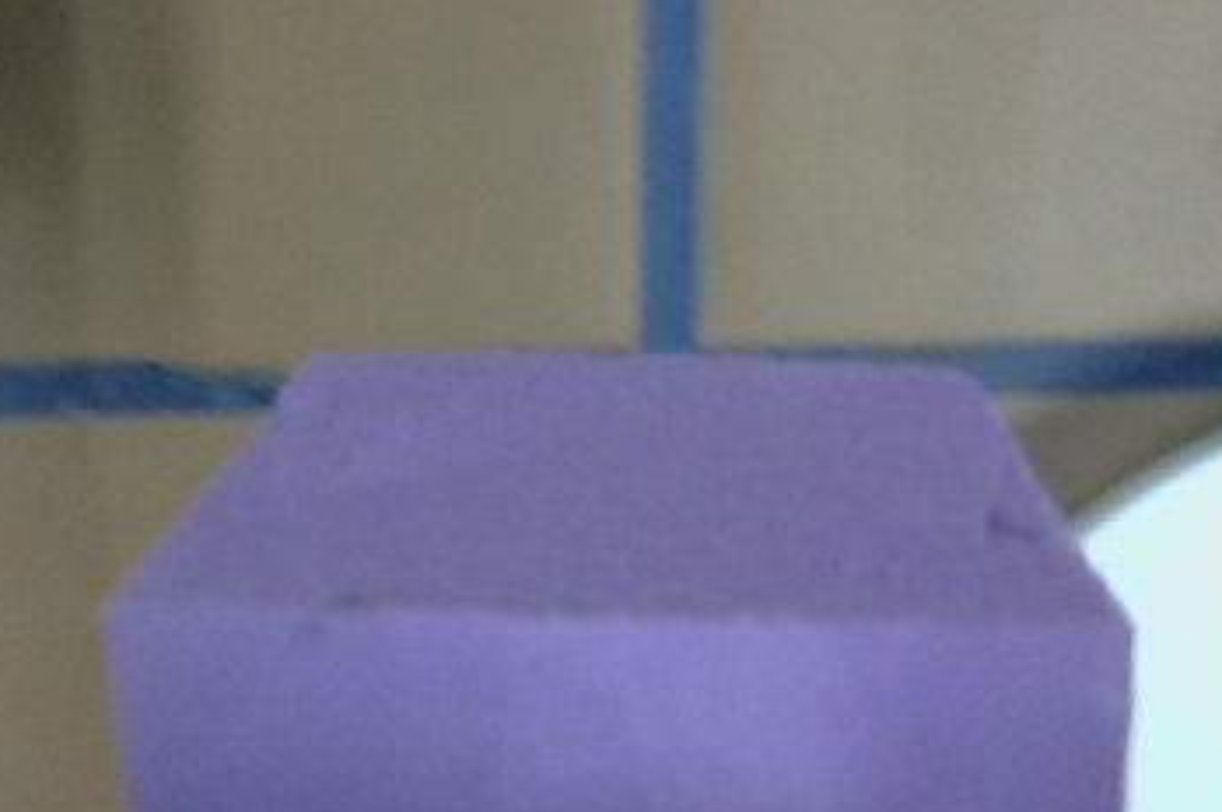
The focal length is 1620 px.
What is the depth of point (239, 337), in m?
0.249
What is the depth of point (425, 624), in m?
0.103
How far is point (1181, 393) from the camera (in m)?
0.254
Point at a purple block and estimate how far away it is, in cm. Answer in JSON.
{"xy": [621, 712], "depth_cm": 10.2}
